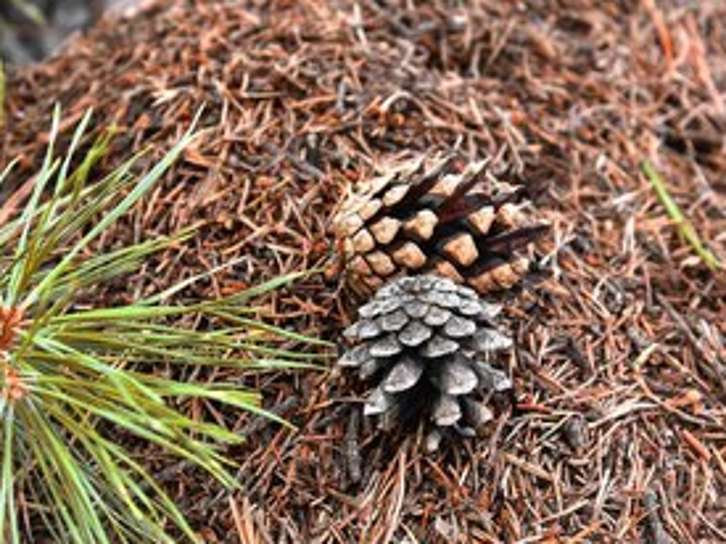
(1) What is the distance between the spot at pixel x=653, y=297 and the gray pine cone near x=429, y=355, measured point to point?
Solution: 68 mm
(2) Guess how far the pine cone near x=434, y=228 is from the lens.
Solution: 426 mm
(3) depth of the gray pine cone near x=429, y=355
Solution: 410 mm
(4) Distance of the spot at pixel x=347, y=534 from the lens?
Solution: 414 mm
(5) Give me the direct distance from the spot at pixel x=370, y=516 to the pine cone near x=434, y=228.
Solution: 63 mm
(6) How far back from the lens is the spot at pixel x=370, y=516?
Solution: 414 mm
(7) Estimate depth: the spot at pixel x=439, y=136.
Solution: 462 mm
